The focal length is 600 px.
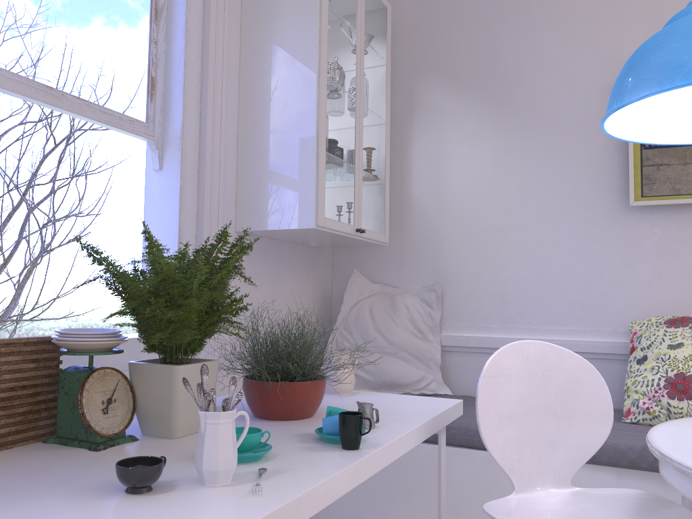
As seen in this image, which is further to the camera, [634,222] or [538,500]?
[634,222]

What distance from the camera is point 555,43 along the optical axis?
2982 millimetres

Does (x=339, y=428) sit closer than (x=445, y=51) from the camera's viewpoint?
Yes

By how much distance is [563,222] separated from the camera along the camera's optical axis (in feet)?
9.54

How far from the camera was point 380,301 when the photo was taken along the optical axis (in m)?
3.17

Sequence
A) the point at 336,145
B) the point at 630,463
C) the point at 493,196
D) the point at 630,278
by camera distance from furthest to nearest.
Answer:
1. the point at 493,196
2. the point at 630,278
3. the point at 336,145
4. the point at 630,463

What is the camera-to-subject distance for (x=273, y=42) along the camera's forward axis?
2556 mm

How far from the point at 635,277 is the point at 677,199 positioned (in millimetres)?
387

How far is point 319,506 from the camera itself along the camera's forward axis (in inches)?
42.3

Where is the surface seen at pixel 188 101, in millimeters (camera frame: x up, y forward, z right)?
(625, 2364, -622)

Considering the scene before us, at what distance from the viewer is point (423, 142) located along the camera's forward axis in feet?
10.6

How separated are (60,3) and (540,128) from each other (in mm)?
2169

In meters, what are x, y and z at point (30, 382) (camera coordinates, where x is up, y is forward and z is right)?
(-0.27, 1.33, -0.70)

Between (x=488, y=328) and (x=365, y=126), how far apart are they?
1174 millimetres

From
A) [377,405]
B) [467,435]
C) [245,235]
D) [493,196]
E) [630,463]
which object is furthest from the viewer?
[493,196]

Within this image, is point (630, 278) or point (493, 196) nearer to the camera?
point (630, 278)

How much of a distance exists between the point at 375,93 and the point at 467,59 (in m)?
0.57

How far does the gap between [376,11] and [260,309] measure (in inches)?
63.4

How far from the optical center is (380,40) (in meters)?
3.08

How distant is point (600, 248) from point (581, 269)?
0.43ft

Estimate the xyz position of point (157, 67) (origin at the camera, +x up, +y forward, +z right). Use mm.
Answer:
(751, 2349, -738)

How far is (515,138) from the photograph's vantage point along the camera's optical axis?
303 centimetres

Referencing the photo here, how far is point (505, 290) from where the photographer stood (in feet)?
9.85
